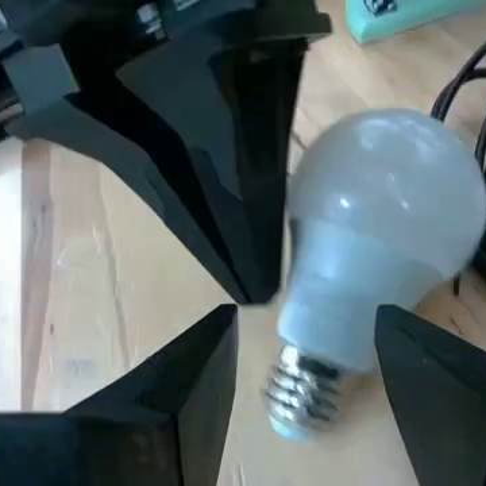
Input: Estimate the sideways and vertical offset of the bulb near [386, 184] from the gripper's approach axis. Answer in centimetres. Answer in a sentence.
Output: Move 2.0 centimetres right and 3.2 centimetres up.
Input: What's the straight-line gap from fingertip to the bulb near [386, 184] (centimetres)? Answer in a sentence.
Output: The bulb near [386, 184] is 4.0 centimetres away.
